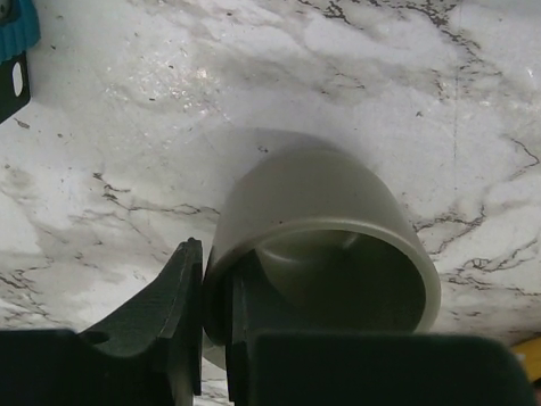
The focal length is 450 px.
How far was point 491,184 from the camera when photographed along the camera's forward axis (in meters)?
0.164

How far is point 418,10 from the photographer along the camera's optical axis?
0.432 ft

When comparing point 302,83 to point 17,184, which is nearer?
point 302,83

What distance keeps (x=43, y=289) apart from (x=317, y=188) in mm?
155

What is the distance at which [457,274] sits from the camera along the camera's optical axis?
0.188 m

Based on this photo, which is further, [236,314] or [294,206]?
[294,206]

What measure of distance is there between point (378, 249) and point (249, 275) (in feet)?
0.206

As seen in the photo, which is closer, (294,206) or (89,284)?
(294,206)

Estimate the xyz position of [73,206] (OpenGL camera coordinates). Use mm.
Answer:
(-82, -1, -180)

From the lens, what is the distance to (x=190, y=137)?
0.521 ft

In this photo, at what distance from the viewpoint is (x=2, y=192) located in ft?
0.584

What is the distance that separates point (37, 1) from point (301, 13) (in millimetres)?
83

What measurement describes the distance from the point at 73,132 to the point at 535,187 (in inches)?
6.60

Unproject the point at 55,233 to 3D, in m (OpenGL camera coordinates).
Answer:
(-0.094, -0.013, -0.189)

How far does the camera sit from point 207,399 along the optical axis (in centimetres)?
25.3

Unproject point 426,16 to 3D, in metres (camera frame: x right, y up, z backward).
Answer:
(0.046, 0.055, -0.133)

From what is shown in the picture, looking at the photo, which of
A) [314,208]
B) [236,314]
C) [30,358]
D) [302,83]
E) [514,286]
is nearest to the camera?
[30,358]

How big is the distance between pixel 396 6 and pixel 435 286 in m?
0.081

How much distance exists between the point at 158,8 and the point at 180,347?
0.357ft

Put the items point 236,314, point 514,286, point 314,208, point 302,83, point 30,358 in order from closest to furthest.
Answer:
point 30,358
point 236,314
point 314,208
point 302,83
point 514,286

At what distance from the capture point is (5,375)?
0.030 m

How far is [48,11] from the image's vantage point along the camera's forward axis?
13.6cm

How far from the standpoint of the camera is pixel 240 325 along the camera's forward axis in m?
0.079
